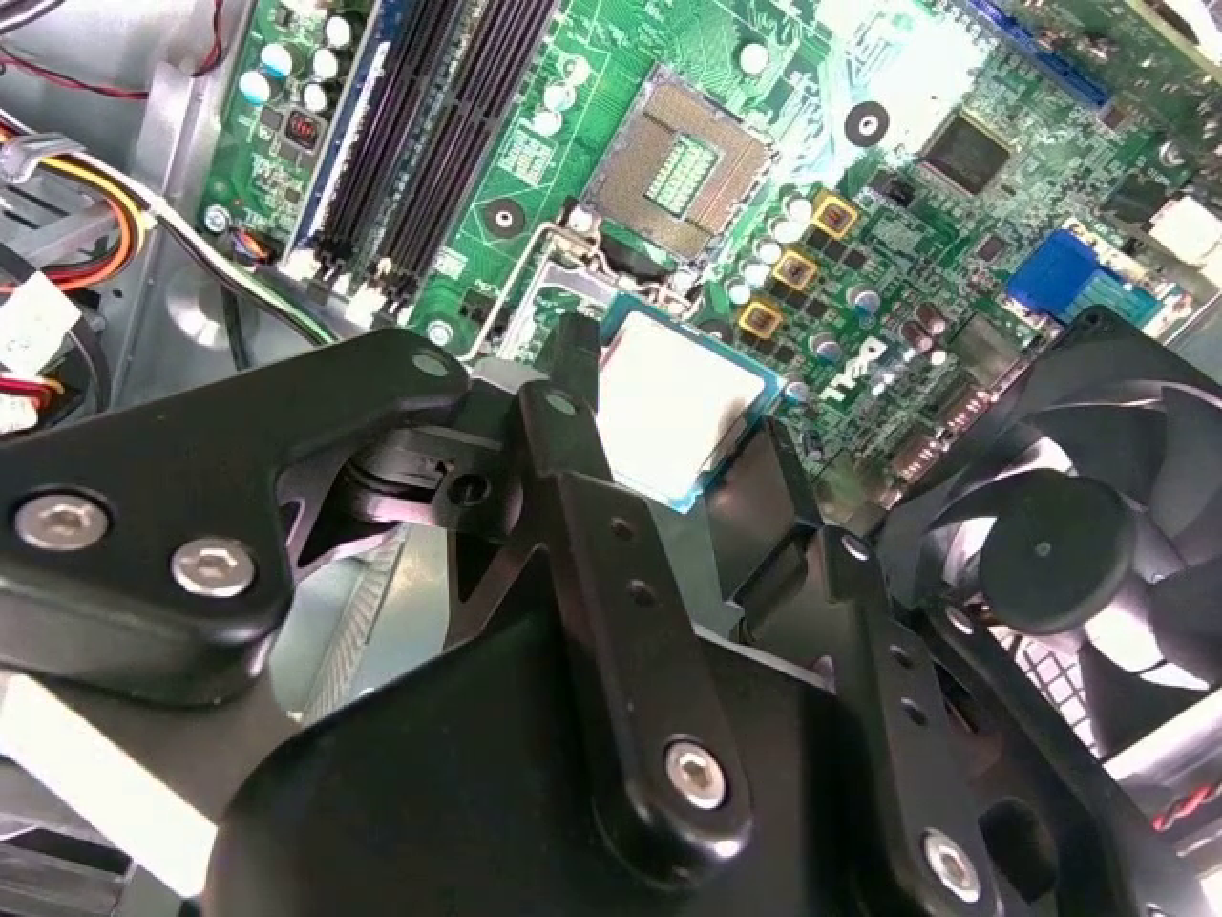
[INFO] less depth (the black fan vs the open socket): the black fan
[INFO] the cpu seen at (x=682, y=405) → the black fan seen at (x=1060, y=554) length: 4 in
